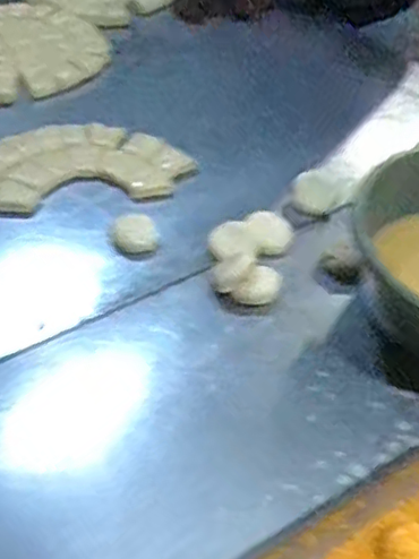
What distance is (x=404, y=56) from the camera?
138.3 centimetres

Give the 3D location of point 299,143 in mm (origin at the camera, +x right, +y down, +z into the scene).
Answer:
(163, -248, 1241)

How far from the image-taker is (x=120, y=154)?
93.6 cm

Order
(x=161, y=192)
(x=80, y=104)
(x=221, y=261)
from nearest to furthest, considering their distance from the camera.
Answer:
(x=221, y=261) < (x=161, y=192) < (x=80, y=104)

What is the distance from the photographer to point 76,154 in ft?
3.035

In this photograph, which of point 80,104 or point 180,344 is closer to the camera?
point 180,344

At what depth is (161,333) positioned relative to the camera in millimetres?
750

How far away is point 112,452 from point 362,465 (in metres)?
0.242

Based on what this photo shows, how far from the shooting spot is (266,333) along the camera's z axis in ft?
2.474

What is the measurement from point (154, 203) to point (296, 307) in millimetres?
247

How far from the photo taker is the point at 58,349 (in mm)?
733

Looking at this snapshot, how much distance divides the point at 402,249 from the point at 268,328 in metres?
0.169

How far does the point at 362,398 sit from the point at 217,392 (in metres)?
0.147

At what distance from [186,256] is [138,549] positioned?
1.231ft

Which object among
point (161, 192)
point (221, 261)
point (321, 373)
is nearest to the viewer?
point (321, 373)

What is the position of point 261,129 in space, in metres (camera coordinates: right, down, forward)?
(0.092, -0.270, 1.227)

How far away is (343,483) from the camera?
627 mm

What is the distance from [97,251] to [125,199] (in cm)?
9.2

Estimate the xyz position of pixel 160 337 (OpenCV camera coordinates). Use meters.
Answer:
(-0.055, 0.065, 0.746)

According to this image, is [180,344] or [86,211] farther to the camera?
[86,211]

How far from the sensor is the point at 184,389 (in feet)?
2.282

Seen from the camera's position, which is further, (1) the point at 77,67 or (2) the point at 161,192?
(1) the point at 77,67

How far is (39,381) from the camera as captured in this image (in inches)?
28.30
